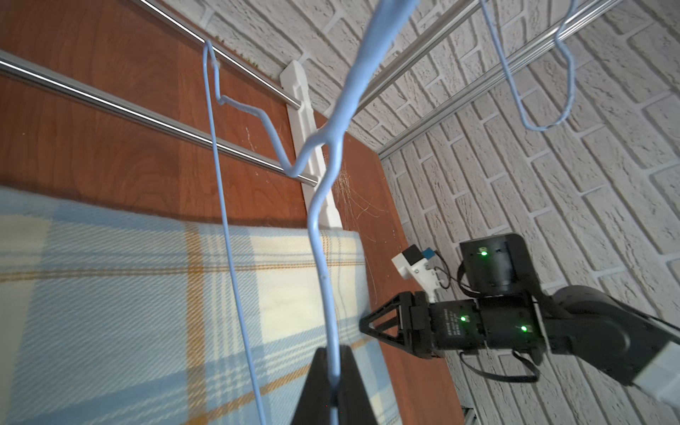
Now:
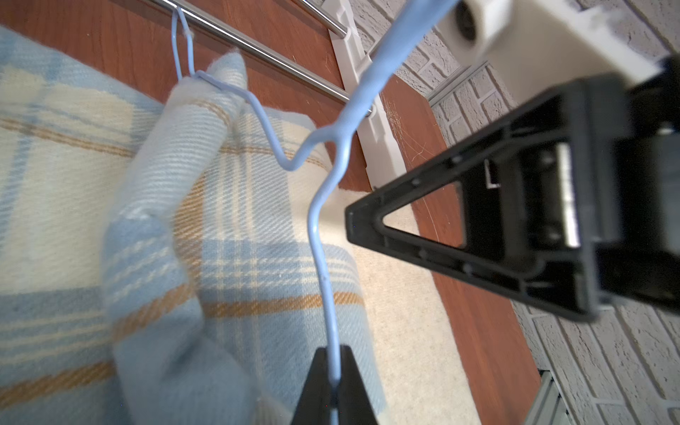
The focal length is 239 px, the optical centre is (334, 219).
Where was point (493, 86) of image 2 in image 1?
[431, 150]
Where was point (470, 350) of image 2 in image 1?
[397, 402]
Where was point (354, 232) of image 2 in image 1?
moved
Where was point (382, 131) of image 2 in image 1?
[324, 202]
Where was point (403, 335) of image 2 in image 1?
hidden
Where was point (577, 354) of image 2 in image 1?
[493, 393]
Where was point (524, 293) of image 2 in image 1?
moved
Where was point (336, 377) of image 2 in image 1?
on the gripper
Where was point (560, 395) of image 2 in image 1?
out of view
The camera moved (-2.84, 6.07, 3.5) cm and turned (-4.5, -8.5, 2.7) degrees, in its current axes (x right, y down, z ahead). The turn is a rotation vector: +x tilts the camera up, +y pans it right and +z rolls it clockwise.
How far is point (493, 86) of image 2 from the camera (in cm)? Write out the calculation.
In image 1: (431, 150)
Lens distortion: small, but non-square pixels can throw off triangulation
Estimated depth ~ 63.6 cm
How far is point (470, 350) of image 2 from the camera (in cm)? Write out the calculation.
In image 1: (397, 402)
Lens distortion: small, but non-square pixels can throw off triangulation
Estimated depth ~ 35.5 cm
